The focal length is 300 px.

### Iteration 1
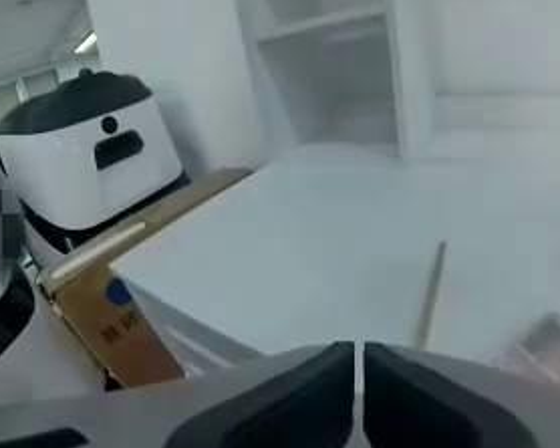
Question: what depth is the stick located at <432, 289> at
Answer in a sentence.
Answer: That's 23.3 cm.

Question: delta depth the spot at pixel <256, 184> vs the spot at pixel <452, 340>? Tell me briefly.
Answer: Around 36.1 cm, I think.

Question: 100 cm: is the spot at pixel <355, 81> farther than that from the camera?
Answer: no


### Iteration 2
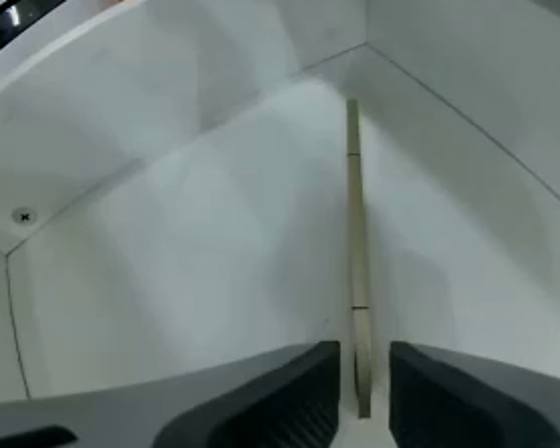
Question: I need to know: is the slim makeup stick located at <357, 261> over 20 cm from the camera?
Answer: no

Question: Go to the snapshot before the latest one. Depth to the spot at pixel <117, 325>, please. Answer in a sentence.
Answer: I'd say 68.7 cm.

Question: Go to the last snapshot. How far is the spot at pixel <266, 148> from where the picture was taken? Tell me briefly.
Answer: 16.8 cm, roughly.

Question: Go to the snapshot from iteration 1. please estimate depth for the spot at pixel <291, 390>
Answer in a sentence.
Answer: It's roughly 7.8 cm from the lens.

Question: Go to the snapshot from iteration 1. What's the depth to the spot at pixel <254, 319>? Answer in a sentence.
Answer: I'd estimate 26.7 cm.

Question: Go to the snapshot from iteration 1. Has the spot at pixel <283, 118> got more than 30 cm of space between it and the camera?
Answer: yes

